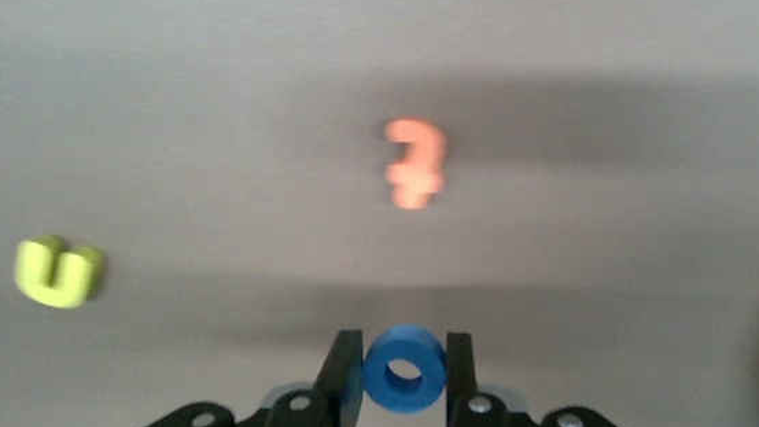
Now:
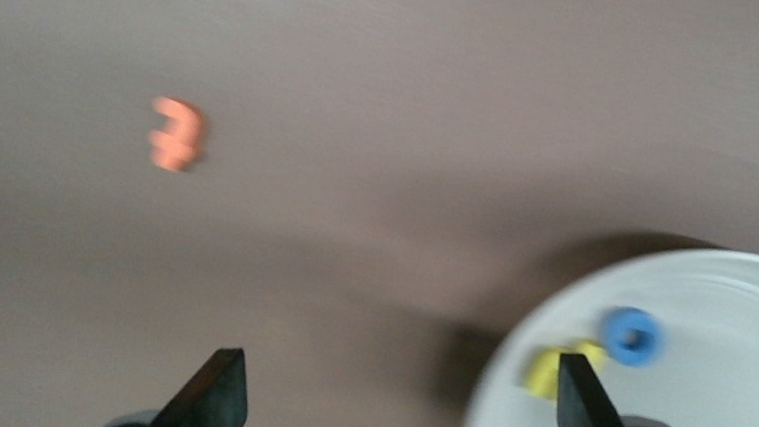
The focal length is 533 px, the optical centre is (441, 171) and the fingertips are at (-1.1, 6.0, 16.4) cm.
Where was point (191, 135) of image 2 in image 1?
[439, 159]
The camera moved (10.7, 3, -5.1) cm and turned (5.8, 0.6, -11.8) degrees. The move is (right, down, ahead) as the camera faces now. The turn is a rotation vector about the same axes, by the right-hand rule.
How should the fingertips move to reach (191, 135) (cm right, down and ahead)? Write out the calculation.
In image 1: (439, 159)
Lens distortion: small
Without the rotation = (439, 159) rotated by (-5.8, -0.6, 11.8) degrees = (430, 212)
Disparity in x = 430 - 191 = 239 px
Pixels from centre = 430 - 441 = -11 px
Depth = (focal length × move right - pixels from centre × move ahead) / disparity = (533 × 10.7 - (-11) × (-5.1)) / 239 = (5703.1 - 56.1) / 239 = 5647 / 239 = 23.6 cm
Right of the camera = (x - centre x) × depth / focal length = (191 - 441) × 23.6 / 533 = -11.1 cm
Down from the camera = (y - centre y) × depth / focal length = (135 - 171) × 23.6 / 533 = -1.6 cm
Offset = (right, down, depth) - fingertips = (-11.1, -1.6, 23.6) - (-1.1, 6.0, 16.4) = (-10.0, -7.6, 7.2) cm
Would closing now pinch that exact spot? no
